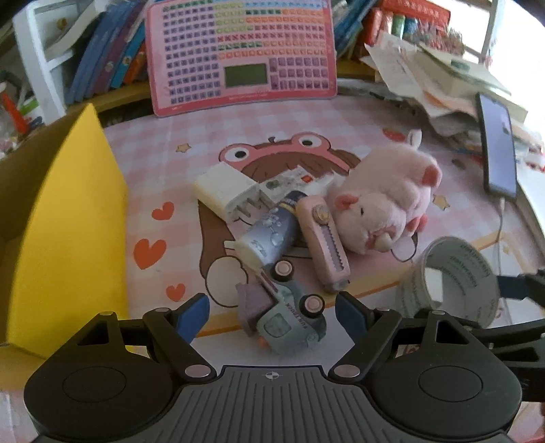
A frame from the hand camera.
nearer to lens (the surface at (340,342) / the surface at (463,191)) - the surface at (340,342)
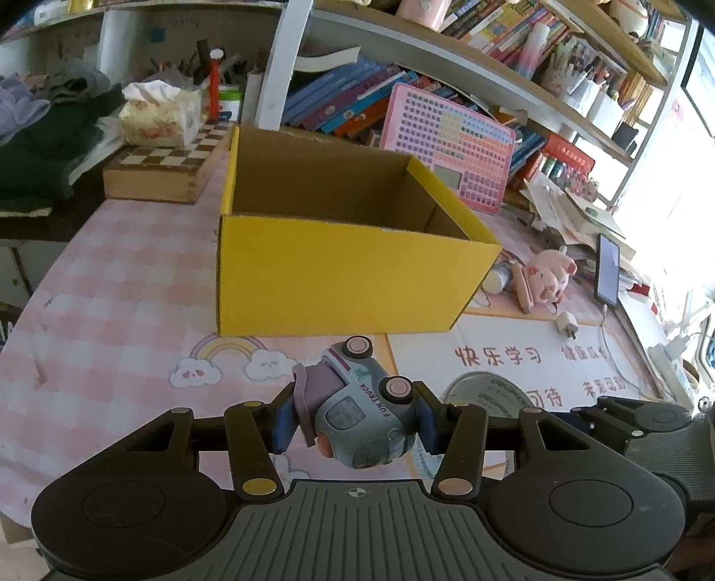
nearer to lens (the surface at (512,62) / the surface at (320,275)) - the surface at (320,275)
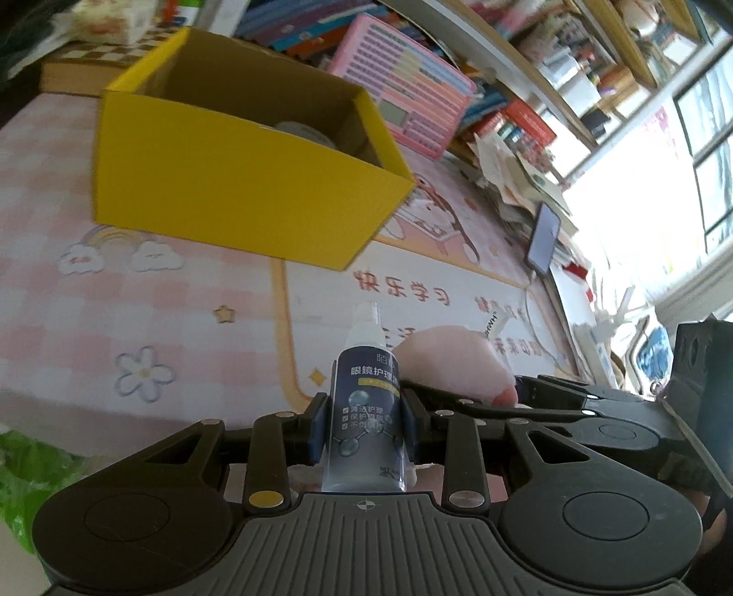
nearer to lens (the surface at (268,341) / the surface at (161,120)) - the surface at (161,120)
